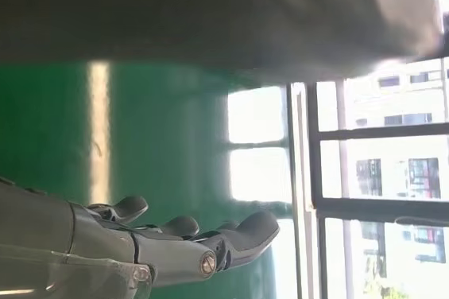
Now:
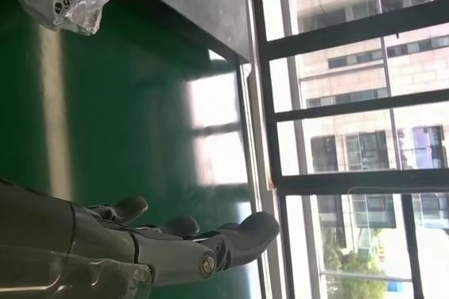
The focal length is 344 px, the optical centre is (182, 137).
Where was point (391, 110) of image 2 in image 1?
[447, 137]
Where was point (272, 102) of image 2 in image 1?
[317, 121]
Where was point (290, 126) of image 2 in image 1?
[334, 146]
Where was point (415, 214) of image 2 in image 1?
out of view
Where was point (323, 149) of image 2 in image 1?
[368, 172]
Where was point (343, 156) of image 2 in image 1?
[389, 181]
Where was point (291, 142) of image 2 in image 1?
[334, 163]
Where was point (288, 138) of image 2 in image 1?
[331, 159]
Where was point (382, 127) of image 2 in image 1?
[436, 154]
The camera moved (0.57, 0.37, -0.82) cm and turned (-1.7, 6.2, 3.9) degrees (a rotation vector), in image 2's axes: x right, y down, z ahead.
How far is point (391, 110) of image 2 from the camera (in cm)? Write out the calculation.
Match in image 1: (447, 137)
Lens distortion: small
Corrected for the turn = (447, 137) rotated by (1.7, -6.2, -3.9) degrees = (391, 112)
Disparity in y = 112 - 110 = 2 px, too small to triangulate
Estimated depth: about 260.2 cm
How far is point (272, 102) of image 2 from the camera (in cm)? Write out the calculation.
Match in image 1: (317, 121)
Lens distortion: small
Corrected for the turn = (317, 121) rotated by (1.7, -6.2, -3.9) degrees = (274, 104)
Disparity in x = 274 - 272 = 2 px, too small to triangulate
Estimated depth: about 312.5 cm
